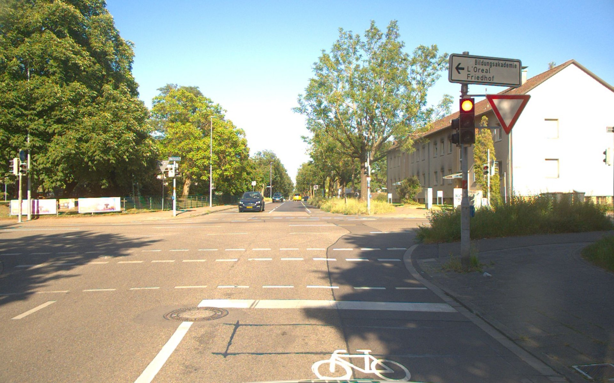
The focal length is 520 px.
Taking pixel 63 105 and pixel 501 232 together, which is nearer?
pixel 501 232

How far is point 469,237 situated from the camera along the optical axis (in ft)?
46.1

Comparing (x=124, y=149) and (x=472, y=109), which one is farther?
(x=472, y=109)

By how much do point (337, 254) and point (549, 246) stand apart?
4633 millimetres

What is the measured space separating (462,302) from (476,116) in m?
37.6

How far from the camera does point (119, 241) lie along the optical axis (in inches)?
641

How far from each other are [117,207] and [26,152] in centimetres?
585

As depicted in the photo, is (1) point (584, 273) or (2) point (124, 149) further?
(2) point (124, 149)

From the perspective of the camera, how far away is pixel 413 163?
2388 inches

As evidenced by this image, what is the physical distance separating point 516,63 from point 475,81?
0.93 m

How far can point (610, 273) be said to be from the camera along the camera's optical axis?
8449mm

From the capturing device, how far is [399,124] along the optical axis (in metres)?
34.5

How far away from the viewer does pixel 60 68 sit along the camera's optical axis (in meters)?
29.6

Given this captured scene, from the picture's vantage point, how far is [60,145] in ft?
100

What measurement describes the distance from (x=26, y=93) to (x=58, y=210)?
21.6 ft

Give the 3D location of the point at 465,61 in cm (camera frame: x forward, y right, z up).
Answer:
(965, 287, 227)

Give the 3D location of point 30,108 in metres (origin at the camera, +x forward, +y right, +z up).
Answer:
(29.00, -15.79, 4.27)

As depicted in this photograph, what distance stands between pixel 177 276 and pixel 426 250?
6247 millimetres

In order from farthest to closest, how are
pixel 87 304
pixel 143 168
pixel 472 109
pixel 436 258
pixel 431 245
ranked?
pixel 472 109
pixel 143 168
pixel 431 245
pixel 436 258
pixel 87 304

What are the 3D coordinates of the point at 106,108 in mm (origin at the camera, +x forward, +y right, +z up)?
(29575, -11776, 4366)

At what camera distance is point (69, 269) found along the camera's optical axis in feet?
34.3

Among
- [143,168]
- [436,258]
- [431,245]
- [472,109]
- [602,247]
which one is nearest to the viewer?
[602,247]

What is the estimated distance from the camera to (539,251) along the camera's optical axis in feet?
35.3
